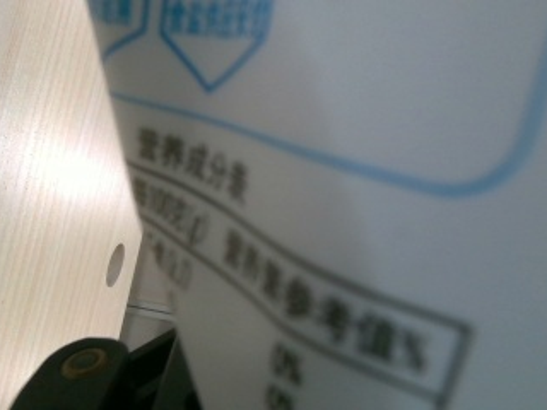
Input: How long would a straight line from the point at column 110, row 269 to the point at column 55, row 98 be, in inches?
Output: Best guess: 9.1 in.
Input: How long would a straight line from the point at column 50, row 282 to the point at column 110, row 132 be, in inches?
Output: Best guess: 5.6 in.
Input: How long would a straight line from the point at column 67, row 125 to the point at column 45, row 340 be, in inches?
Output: Best guess: 6.8 in.
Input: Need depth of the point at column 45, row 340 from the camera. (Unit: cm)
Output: It's about 30.3 cm away.
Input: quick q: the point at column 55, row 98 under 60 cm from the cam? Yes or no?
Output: yes
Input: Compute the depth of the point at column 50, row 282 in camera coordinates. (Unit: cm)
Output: I'd estimate 29.2 cm.
